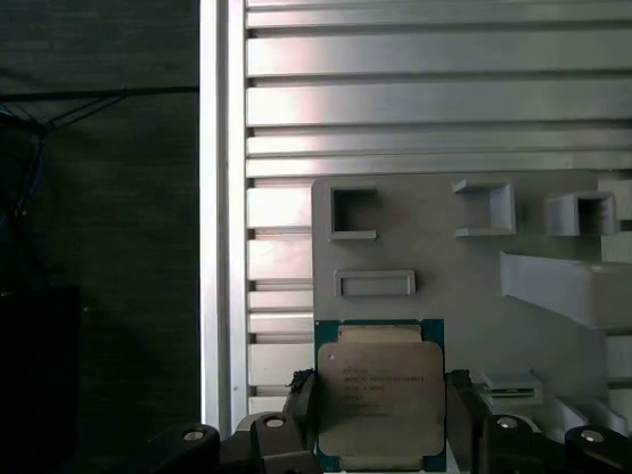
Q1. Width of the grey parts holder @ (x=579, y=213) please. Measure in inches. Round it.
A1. 2 inches

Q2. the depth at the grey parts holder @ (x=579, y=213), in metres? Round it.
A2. 0.33 metres

